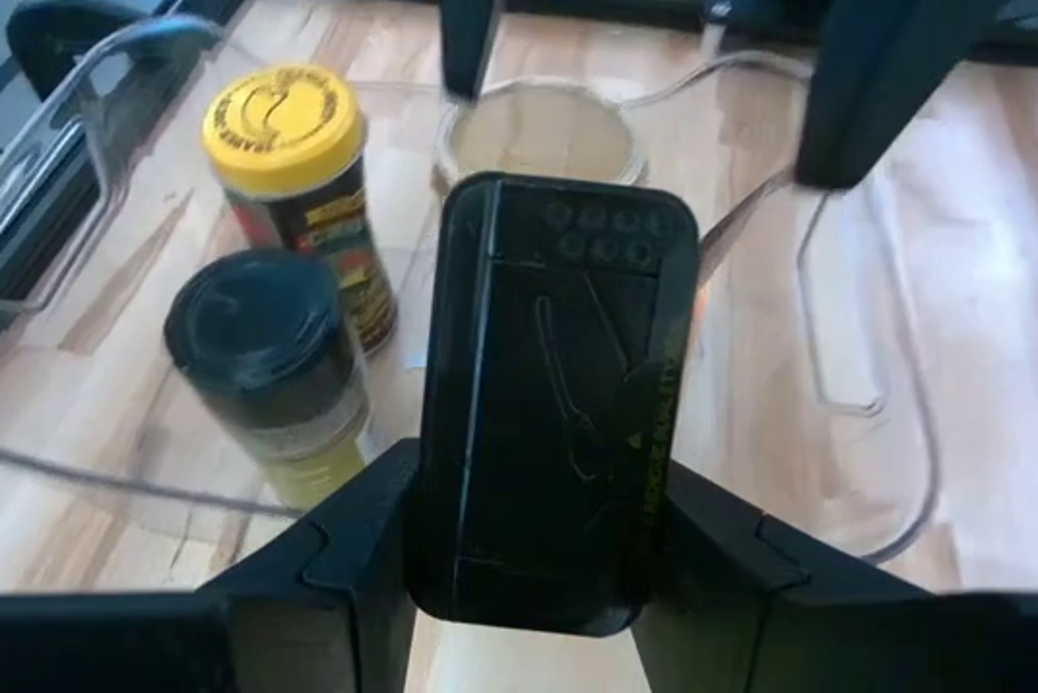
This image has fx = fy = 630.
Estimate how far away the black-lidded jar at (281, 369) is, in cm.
15.5
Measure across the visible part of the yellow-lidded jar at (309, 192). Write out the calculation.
Real size ~ 11.2 cm
Endpoints: (260, 73), (374, 347)
Size in the image = sqrt((374 - 260)**2 + (347 - 73)**2) = 297 px
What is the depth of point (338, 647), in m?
0.05
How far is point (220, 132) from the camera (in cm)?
18.6
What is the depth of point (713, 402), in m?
0.26
